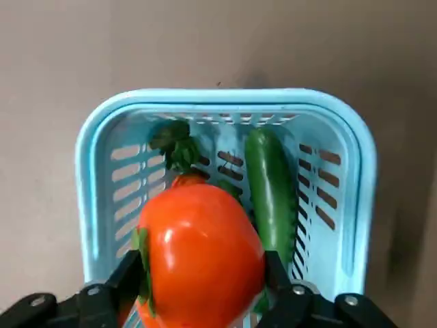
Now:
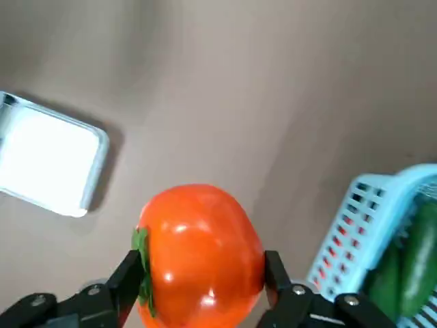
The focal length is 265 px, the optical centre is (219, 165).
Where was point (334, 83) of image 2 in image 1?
[98, 34]
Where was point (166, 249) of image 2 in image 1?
moved
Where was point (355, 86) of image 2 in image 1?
[122, 28]
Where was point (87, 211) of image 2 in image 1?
out of view
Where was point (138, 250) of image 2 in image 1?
on the gripper
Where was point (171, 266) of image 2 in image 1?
moved
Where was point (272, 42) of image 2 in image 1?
[11, 16]
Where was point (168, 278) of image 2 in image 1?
moved
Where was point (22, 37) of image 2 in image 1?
out of view
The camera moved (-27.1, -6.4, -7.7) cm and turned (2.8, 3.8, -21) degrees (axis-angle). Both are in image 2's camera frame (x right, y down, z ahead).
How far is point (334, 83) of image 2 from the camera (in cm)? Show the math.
Same point in image 1: (98, 34)
Lens distortion: small
Without the rotation = (98, 34) rotated by (-2.8, -3.8, 21) degrees = (134, 9)
Disparity in x = 134 - 334 = -200 px
Pixels from centre = 134 - 219 = -85 px
Depth = (focal length * move right - pixels from centre * move ahead) / disparity = (265 * (-27.1) - (-85) * (-7.7)) / (-200) = (-7181.5 - 654.5) / (-200) = -7836 / (-200) = 39.2 cm
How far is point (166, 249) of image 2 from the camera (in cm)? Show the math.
Same point in image 1: it moved, so can't triangulate
Estimated depth ≈ 12.3 cm
